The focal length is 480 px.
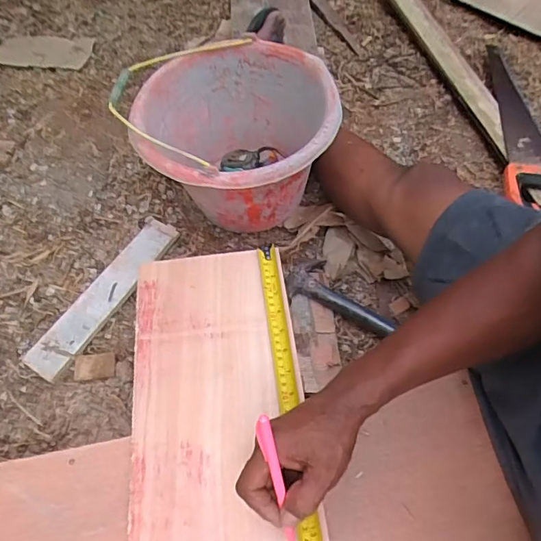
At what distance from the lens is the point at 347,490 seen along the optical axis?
0.475 metres

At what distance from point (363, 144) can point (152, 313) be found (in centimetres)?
43.1

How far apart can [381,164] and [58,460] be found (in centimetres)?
58.3

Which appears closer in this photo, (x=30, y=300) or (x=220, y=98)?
(x=30, y=300)

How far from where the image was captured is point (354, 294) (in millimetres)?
767

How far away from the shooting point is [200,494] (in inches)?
18.39

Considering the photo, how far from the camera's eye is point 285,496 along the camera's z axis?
0.407 meters

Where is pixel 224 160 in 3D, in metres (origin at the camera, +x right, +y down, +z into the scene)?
(-0.084, -0.199, 0.867)

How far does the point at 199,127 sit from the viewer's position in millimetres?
871

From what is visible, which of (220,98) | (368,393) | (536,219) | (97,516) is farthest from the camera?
(220,98)

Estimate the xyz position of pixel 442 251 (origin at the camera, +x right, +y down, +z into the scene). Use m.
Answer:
(0.202, -0.022, 0.563)

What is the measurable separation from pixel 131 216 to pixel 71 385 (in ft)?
1.052

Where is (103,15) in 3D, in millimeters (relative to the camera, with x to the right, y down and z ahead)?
(-485, -739, 1389)

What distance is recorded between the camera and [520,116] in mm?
949

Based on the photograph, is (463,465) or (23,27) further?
(23,27)

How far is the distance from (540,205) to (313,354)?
455mm

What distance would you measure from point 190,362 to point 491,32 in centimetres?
109.9

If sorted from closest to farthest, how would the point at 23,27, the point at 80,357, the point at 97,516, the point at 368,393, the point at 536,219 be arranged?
the point at 368,393 → the point at 97,516 → the point at 536,219 → the point at 80,357 → the point at 23,27

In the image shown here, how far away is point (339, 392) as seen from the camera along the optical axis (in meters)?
0.432

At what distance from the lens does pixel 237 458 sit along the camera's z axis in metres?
0.486

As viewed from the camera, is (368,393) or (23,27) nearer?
(368,393)

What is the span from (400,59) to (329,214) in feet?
1.827

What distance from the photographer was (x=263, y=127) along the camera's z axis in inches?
34.99
